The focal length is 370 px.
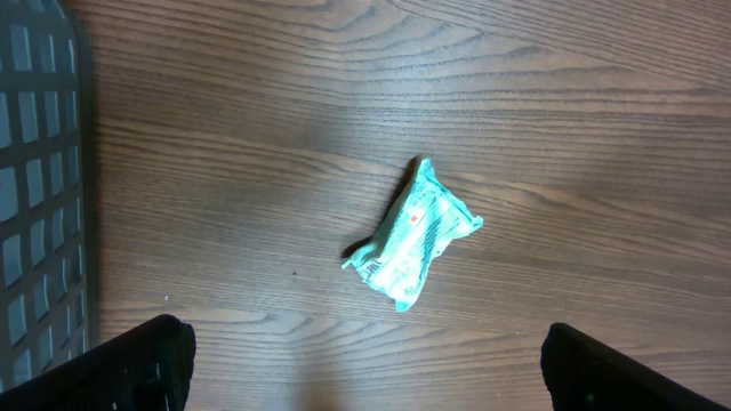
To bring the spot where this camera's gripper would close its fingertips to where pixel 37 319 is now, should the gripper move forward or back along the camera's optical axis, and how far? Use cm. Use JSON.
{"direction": "forward", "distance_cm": 12.5}

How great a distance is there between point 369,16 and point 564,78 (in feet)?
0.591

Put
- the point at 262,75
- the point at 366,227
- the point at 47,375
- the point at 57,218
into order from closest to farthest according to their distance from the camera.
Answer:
the point at 47,375 → the point at 57,218 → the point at 262,75 → the point at 366,227

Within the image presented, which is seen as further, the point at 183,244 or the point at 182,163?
the point at 183,244

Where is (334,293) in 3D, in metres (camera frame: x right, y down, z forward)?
(-0.031, 0.084, 0.359)

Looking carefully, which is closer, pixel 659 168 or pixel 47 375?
pixel 47 375

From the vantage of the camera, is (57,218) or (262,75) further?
(262,75)

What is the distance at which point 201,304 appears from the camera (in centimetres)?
34.5

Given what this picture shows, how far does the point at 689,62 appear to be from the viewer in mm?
336

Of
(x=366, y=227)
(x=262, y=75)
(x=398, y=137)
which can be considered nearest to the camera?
(x=262, y=75)

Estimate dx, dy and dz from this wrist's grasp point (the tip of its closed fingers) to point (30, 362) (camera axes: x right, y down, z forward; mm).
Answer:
(-197, 58, 122)

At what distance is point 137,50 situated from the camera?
0.277m

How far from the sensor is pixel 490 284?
37.9cm

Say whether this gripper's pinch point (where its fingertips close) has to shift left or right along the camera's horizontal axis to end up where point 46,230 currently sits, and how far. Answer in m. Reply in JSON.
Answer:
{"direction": "left", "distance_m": 0.192}

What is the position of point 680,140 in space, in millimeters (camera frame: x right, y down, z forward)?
(307, -64, 359)

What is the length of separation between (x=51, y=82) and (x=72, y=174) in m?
0.063

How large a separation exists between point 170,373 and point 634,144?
416 mm

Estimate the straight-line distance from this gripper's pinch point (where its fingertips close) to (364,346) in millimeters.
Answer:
307

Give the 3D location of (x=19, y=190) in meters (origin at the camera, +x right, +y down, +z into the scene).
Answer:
(-0.182, -0.009, 0.192)

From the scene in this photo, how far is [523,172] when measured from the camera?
347 millimetres

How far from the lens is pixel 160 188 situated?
1.015 ft

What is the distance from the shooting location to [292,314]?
36.0 cm

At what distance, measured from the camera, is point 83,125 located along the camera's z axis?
0.865 ft

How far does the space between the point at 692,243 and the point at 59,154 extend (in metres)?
0.575

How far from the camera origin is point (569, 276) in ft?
1.277

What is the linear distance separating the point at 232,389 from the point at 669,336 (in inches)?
19.64

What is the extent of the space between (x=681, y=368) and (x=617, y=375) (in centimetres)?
53.6
